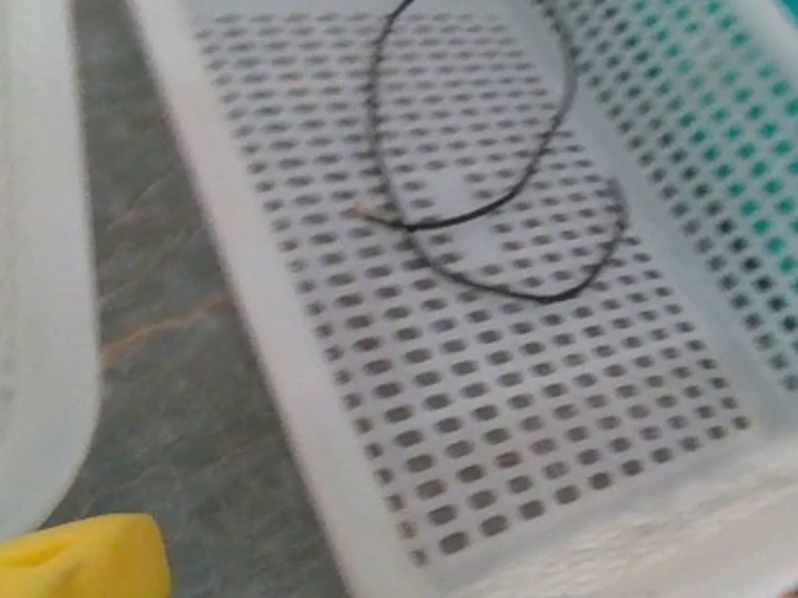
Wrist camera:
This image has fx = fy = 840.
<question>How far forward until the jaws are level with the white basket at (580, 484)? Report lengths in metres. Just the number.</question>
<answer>0.166</answer>
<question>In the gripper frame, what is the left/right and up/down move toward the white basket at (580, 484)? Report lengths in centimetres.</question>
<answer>2.0 to the right, then 13.9 down</answer>
